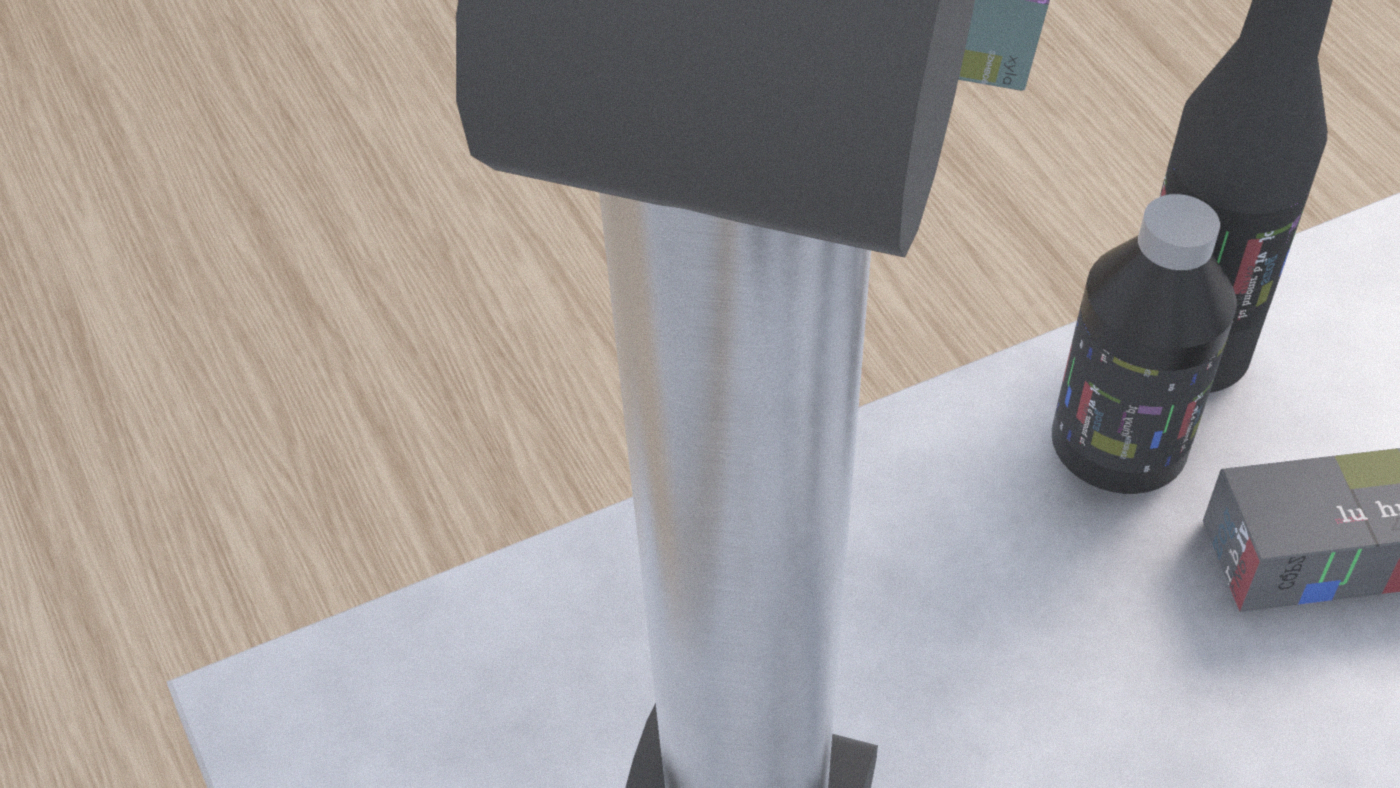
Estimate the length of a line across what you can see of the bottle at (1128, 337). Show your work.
Actual span ≈ 6.0 cm
Opposite edges: (1077, 321), (1217, 365)
Span in the image = √((1217 − 1077)² + (365 − 321)²) = 147 px
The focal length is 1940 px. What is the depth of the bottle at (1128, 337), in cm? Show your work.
Depth = focal length × actual span ÷ span in the image = 1940 × 6.0 ÷ 147 = 79.2 cm
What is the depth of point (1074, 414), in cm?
84.3
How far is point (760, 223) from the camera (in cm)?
31.8
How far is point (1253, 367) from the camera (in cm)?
90.8
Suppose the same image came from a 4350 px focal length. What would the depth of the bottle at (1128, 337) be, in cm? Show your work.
Depth = focal length × actual span ÷ span in the image = 4350 × 6.0 ÷ 147 = 177.6 cm
